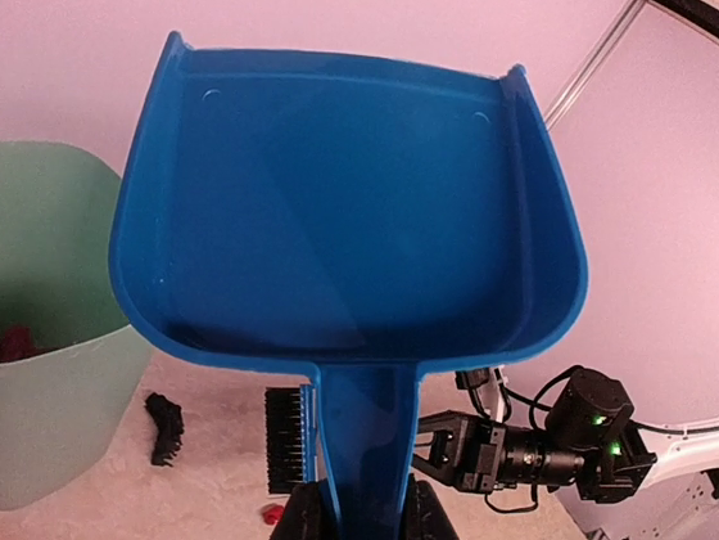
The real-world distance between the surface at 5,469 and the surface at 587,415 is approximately 48.4 cm.
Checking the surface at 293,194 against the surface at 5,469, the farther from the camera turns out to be the surface at 5,469.
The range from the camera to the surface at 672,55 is 73.7 cm.
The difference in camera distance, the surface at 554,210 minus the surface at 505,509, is -55.9 cm.
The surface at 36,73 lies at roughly 36.1 cm from the camera.
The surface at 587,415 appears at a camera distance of 36.8 cm.
